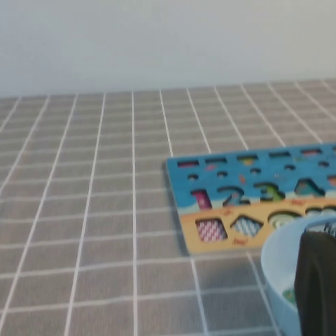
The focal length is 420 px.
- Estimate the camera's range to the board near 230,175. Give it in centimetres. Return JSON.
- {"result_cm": 46.5}
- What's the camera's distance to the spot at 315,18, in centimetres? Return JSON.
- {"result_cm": 71.0}
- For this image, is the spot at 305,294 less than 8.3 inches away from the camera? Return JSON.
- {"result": true}
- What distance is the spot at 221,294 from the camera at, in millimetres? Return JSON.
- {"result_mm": 318}
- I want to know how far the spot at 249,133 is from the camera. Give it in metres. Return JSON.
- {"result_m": 0.574}
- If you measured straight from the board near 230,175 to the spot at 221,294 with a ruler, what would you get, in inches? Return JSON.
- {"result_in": 6.8}
